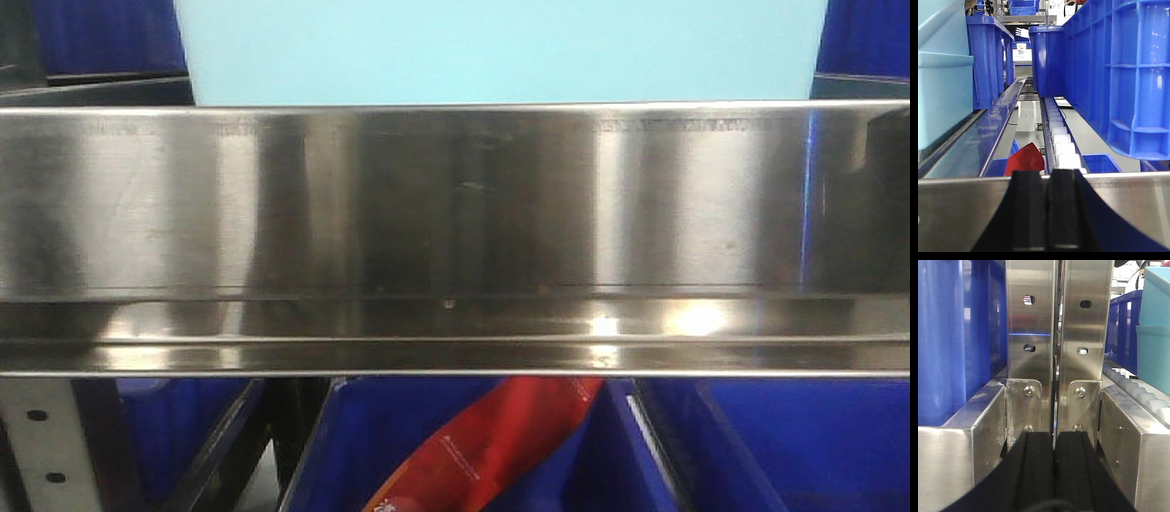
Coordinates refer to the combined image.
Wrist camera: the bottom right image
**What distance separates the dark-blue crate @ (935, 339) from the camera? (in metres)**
0.207 m

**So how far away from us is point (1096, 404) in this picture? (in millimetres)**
296 mm

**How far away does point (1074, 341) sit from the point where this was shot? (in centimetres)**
26.4 cm

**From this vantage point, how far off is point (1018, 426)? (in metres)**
0.299 m

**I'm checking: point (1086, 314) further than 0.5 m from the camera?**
no

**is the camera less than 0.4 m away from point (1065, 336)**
yes

